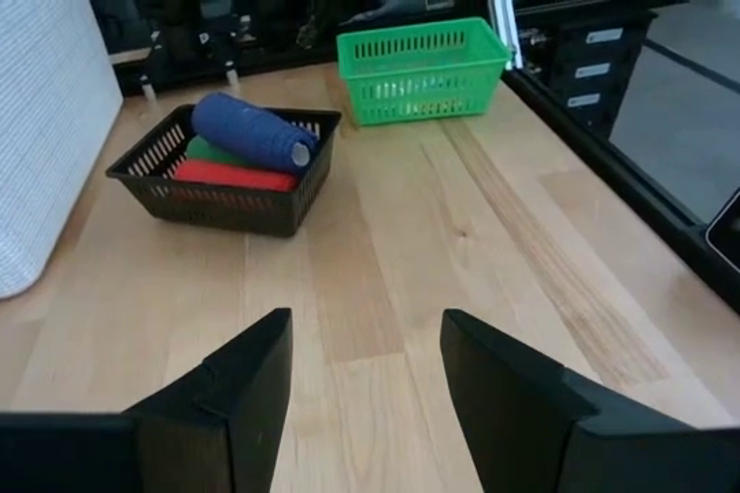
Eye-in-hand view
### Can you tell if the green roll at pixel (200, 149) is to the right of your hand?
no

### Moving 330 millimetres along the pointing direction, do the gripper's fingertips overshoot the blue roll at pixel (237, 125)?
yes

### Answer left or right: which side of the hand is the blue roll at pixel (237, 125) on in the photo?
left

